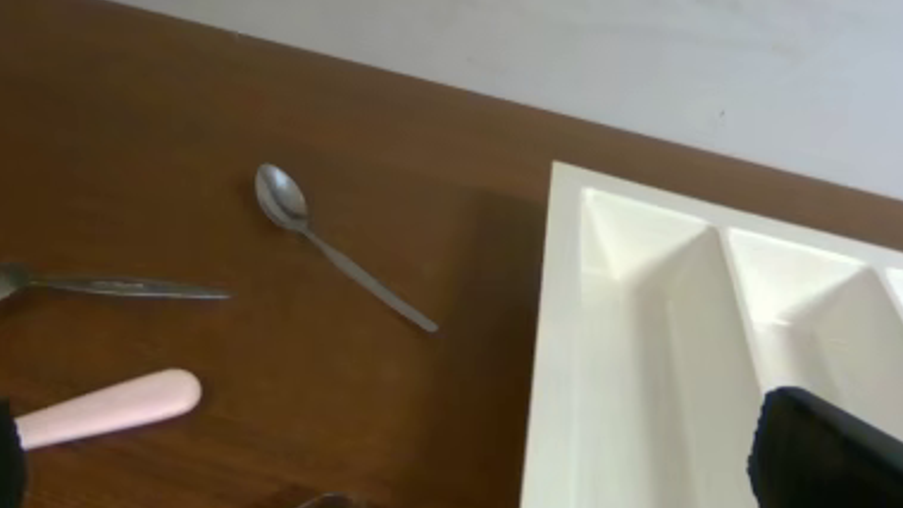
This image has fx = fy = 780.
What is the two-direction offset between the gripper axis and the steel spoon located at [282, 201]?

2.4 inches to the left; 5.4 inches down

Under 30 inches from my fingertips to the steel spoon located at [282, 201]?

Yes

